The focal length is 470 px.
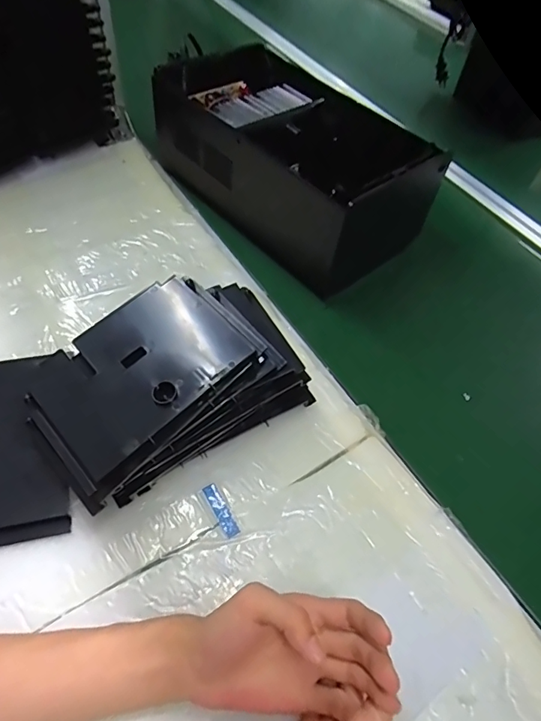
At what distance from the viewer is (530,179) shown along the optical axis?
996 millimetres

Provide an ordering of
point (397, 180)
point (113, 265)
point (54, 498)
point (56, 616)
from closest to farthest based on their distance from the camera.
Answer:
point (56, 616) < point (54, 498) < point (397, 180) < point (113, 265)

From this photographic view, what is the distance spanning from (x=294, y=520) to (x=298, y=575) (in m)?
0.044

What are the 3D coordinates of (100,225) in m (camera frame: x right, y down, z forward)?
(-0.220, -0.174, 0.602)

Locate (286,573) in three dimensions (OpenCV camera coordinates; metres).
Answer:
(0.013, 0.174, 0.381)

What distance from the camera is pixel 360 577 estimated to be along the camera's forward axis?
15.09 inches

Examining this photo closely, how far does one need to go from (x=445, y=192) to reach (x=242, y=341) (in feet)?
1.498

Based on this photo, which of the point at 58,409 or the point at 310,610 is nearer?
the point at 310,610

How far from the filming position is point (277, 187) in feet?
1.773

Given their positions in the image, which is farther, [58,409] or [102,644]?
[58,409]

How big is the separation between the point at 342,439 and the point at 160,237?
346 mm

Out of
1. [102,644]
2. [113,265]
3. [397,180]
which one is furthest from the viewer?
[113,265]

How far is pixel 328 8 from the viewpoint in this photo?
57.72 inches

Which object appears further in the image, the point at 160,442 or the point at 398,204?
the point at 398,204

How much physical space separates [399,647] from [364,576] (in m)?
0.054

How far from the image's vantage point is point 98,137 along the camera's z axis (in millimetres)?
698

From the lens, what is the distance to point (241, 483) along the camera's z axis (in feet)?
1.378

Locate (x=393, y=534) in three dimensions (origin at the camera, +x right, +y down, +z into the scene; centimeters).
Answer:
(10.7, 15.1, 40.3)

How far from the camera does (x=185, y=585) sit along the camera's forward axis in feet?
1.223

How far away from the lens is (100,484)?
359mm

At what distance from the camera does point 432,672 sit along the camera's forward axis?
0.350 metres

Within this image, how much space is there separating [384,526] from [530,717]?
0.523 ft

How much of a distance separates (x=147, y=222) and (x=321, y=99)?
0.285 m
